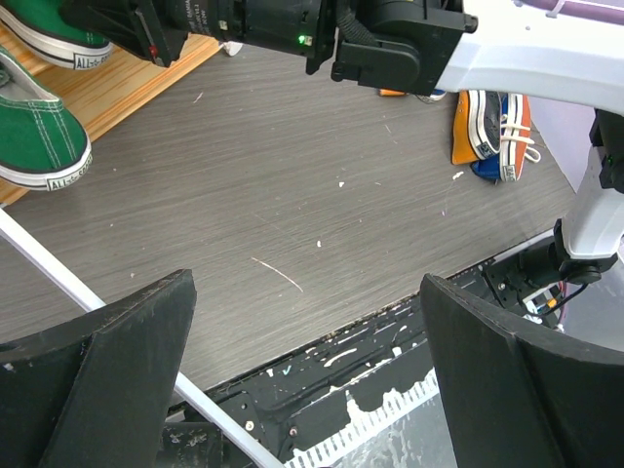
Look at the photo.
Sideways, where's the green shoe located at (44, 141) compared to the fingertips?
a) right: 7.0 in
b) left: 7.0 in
b
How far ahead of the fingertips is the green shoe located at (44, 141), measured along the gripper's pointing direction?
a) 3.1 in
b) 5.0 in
b
